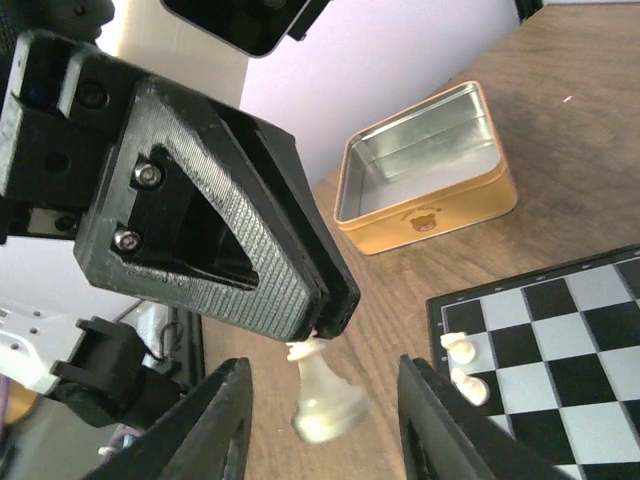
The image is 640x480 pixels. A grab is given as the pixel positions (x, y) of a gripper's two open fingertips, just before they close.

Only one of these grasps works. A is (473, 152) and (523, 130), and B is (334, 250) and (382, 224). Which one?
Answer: A

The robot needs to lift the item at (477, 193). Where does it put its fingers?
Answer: [[485, 135], [504, 128]]

